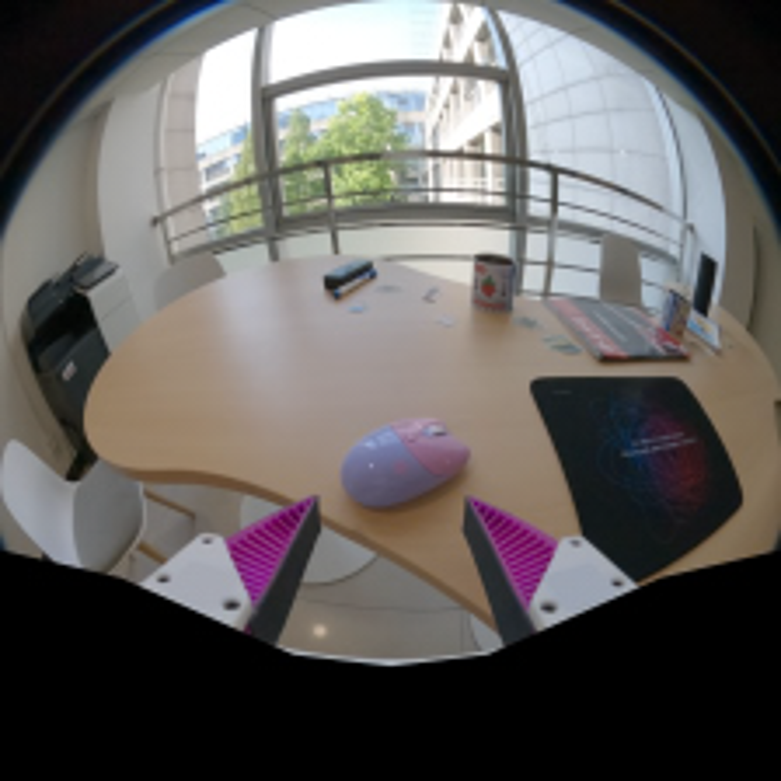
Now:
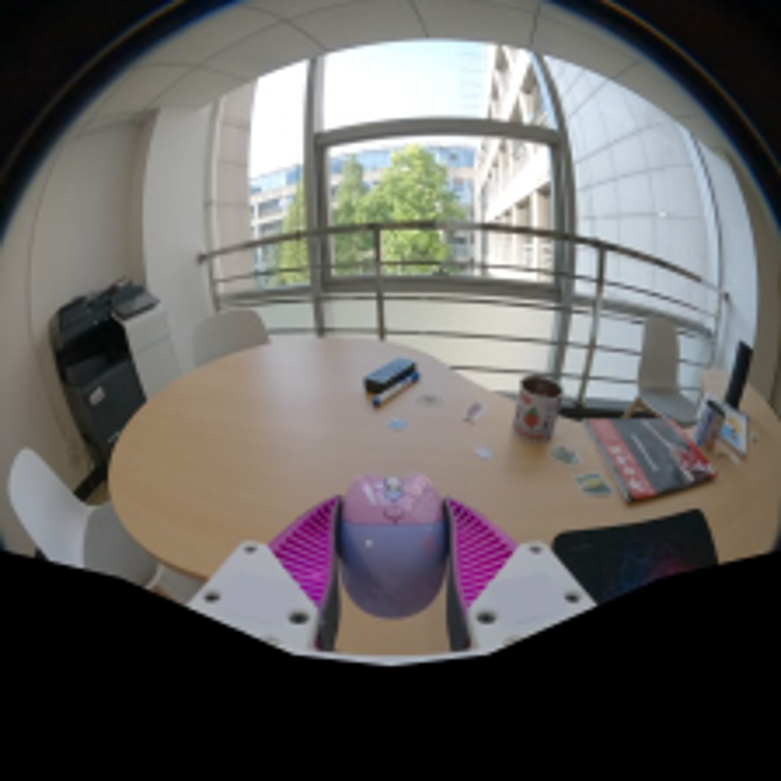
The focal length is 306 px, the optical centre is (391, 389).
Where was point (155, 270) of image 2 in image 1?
[112, 241]
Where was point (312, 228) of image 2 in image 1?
[262, 172]
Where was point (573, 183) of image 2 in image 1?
[524, 118]
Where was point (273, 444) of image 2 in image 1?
[238, 342]
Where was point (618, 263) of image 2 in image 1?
[574, 188]
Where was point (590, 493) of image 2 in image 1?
[560, 350]
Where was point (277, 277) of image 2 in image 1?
[229, 225]
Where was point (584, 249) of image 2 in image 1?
[535, 172]
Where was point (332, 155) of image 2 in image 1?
[279, 108]
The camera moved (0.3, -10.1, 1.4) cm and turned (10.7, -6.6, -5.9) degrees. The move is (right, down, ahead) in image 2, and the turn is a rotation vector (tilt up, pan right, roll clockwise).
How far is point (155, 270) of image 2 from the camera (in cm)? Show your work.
Match in image 1: (112, 241)
Lens distortion: too large to triangulate
Depth by eye ≈ 138.7 cm
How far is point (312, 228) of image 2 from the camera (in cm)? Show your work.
Match in image 1: (262, 172)
Lens distortion: too large to triangulate
Depth by eye ≈ 165.6 cm
